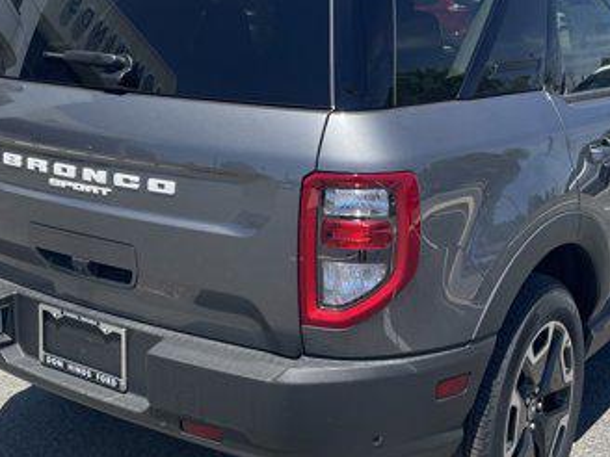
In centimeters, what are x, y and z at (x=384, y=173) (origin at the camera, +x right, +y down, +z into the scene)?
(18, -13, 220)

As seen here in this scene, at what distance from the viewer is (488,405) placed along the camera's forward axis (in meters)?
2.59

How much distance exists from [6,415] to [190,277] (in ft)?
5.18

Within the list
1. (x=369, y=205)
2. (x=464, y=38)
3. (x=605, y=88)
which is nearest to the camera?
(x=369, y=205)

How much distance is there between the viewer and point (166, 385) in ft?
8.00

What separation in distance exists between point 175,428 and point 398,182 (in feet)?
2.89

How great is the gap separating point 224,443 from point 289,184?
692 millimetres

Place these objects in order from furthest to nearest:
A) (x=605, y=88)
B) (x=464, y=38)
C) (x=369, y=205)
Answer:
(x=605, y=88) → (x=464, y=38) → (x=369, y=205)

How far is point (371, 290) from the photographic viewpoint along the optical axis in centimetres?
226

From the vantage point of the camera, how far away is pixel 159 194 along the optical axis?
8.02ft

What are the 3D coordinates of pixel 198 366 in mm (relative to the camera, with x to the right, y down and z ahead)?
(-265, 343, 2375)

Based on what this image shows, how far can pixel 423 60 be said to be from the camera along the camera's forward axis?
7.99 ft

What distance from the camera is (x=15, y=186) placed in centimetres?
282

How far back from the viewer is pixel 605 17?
3.46 meters

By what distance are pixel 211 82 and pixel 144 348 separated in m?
0.72

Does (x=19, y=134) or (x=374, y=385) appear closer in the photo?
(x=374, y=385)

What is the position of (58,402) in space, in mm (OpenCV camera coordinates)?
(-960, 676, 3747)

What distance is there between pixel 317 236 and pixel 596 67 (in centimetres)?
156

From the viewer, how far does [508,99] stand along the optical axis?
271cm

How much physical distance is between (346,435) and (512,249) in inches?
27.2

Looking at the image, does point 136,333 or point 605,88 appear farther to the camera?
point 605,88

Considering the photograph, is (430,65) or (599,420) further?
(599,420)

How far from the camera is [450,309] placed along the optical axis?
2.39 metres
